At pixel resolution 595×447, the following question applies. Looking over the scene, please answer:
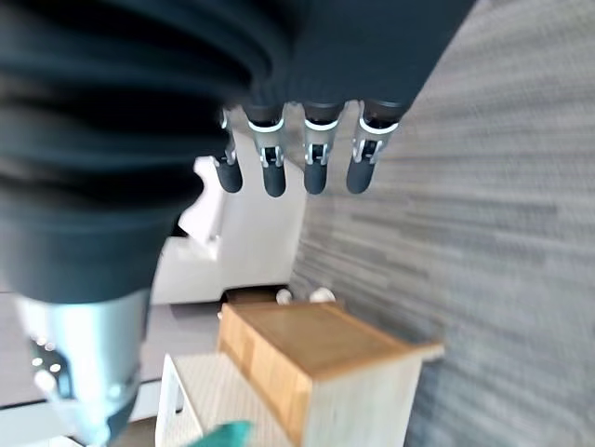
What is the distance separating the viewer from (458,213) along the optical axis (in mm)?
644

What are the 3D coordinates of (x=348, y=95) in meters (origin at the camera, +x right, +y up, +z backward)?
(0.015, 0.034, -0.070)

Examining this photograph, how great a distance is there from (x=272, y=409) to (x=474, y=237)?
0.533 m

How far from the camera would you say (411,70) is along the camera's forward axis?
2.54 inches

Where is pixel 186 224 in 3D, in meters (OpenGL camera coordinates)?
(-0.346, 0.046, -1.044)

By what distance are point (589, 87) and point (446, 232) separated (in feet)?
1.100

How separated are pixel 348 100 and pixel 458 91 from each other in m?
0.732

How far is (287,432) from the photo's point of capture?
0.504m

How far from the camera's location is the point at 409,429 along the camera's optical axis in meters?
0.722

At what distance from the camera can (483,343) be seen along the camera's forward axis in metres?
0.605

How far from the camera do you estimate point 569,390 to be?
1.639ft

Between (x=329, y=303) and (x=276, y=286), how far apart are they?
1.045 feet

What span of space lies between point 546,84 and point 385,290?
0.531m

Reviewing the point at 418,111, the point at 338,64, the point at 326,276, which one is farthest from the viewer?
the point at 326,276

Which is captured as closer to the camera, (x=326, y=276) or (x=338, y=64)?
(x=338, y=64)

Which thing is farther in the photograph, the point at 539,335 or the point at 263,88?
the point at 539,335

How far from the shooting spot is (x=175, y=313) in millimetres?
1021

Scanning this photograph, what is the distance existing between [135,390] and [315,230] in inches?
35.99

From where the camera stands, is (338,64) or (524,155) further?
(524,155)

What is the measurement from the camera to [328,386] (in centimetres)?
49.6

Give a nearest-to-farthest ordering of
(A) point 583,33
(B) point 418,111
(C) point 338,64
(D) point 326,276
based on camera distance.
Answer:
(C) point 338,64, (A) point 583,33, (B) point 418,111, (D) point 326,276

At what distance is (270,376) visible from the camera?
21.89 inches

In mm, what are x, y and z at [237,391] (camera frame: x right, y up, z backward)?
(-91, -305, -585)
